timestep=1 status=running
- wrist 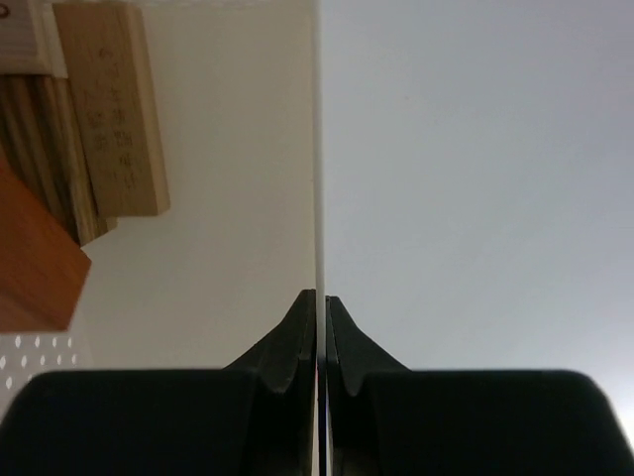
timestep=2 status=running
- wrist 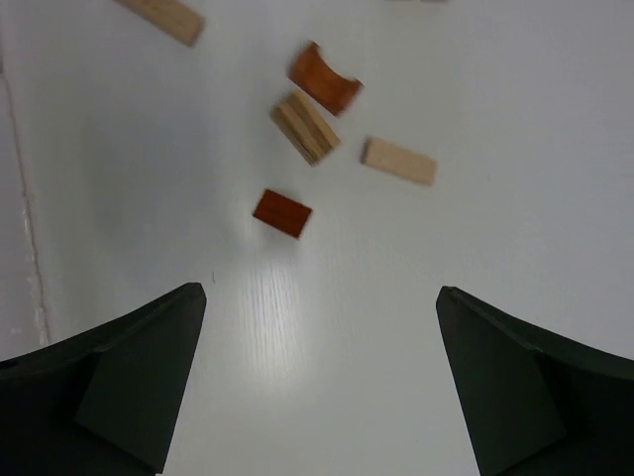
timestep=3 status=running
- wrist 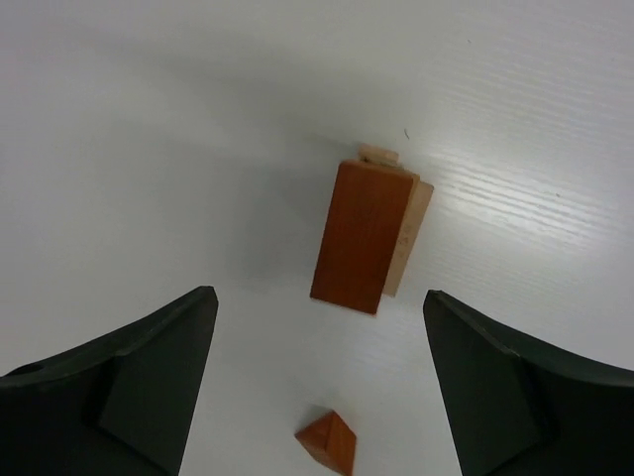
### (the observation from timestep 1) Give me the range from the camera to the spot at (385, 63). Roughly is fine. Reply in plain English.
From where the picture was taken, the spot at (385, 63) is about 46 cm away.

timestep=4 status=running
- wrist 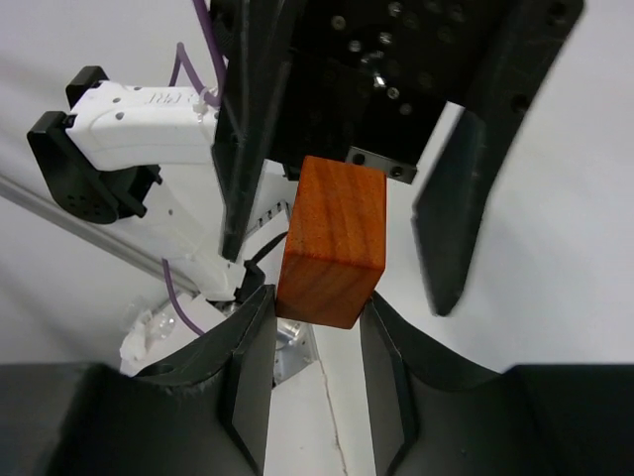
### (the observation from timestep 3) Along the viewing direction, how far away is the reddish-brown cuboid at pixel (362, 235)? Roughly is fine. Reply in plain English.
The reddish-brown cuboid at pixel (362, 235) has a depth from the camera of 16 cm.

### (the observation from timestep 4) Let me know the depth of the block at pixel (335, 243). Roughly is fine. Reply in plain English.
In camera coordinates, the block at pixel (335, 243) has a depth of 11 cm.

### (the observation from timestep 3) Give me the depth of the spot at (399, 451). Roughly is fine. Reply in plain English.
The depth of the spot at (399, 451) is 29 cm.

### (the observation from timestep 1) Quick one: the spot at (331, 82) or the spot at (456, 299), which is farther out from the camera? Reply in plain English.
Of the pair the spot at (456, 299) and the spot at (331, 82), the one farther out is the spot at (456, 299).

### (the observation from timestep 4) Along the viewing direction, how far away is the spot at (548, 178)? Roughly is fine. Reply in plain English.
The estimated depth of the spot at (548, 178) from the camera is 50 cm.

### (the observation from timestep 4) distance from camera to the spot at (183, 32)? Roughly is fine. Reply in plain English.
Along the camera's viewing axis, the spot at (183, 32) is 62 cm out.

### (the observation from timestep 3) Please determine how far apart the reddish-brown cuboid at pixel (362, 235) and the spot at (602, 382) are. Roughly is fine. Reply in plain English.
The distance separating the reddish-brown cuboid at pixel (362, 235) and the spot at (602, 382) is roughly 10 cm.

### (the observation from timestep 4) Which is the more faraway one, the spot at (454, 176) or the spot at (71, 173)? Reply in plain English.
Between the spot at (454, 176) and the spot at (71, 173), the object deeper in the scene is the spot at (71, 173).

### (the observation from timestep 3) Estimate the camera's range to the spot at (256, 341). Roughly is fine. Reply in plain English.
The range from the camera to the spot at (256, 341) is 29 cm.

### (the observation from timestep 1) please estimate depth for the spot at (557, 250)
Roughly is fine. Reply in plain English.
The spot at (557, 250) sits 59 cm from the camera.

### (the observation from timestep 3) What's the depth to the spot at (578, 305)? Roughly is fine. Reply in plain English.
The depth of the spot at (578, 305) is 25 cm.

